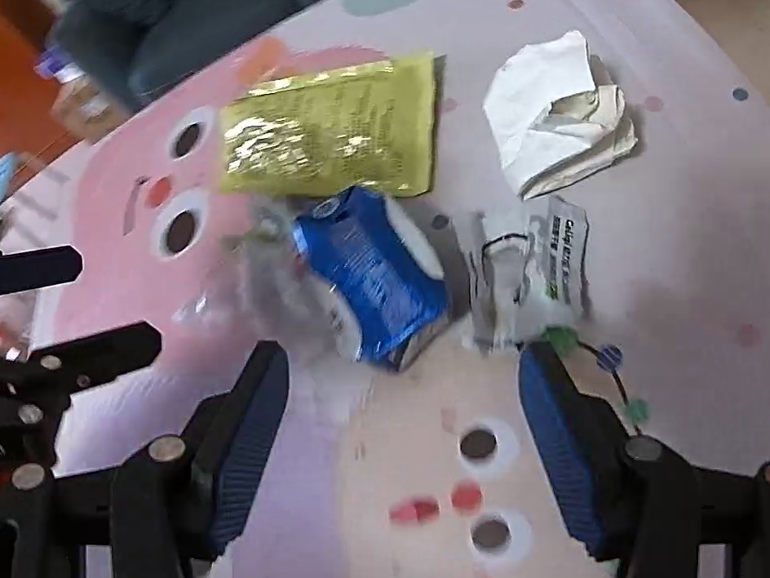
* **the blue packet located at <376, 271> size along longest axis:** 0.097 m
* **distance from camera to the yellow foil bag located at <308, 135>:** 0.325 m
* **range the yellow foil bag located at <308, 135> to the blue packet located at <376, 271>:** 0.129 m
